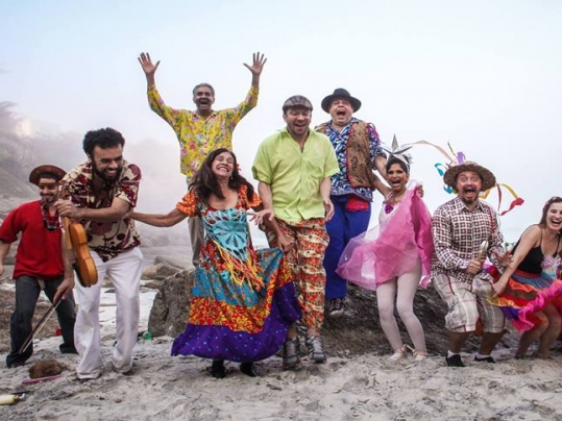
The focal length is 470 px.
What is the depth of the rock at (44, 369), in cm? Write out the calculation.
Edge pixels: (28, 372), (66, 366)
True span ≈ 33.8 cm
Span in pixels = √((66 − 28)² + (372 − 366)²) = 38 px
Distance from the camera = focal length × true span ÷ span in pixels = 470 × 33.8 ÷ 38 = 418.1 cm
